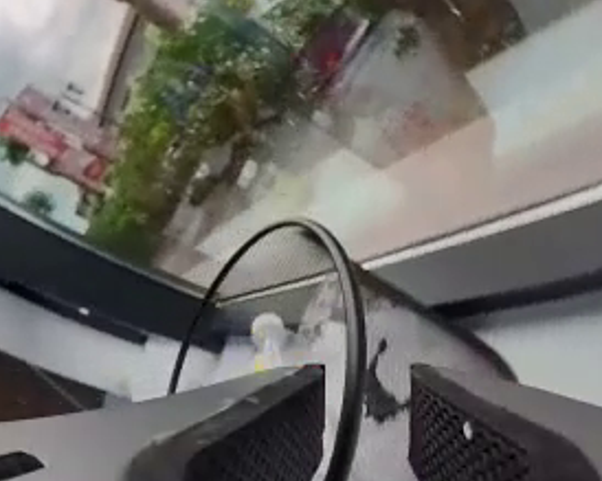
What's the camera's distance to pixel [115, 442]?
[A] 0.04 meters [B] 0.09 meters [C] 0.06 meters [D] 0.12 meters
[C] 0.06 meters

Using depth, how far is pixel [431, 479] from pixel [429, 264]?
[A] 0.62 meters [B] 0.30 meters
[B] 0.30 meters

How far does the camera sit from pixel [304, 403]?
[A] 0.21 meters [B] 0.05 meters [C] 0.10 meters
[C] 0.10 meters

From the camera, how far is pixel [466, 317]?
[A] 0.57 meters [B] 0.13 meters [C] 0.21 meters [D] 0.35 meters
[D] 0.35 meters

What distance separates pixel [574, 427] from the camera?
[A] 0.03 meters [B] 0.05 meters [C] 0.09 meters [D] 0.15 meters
[B] 0.05 meters

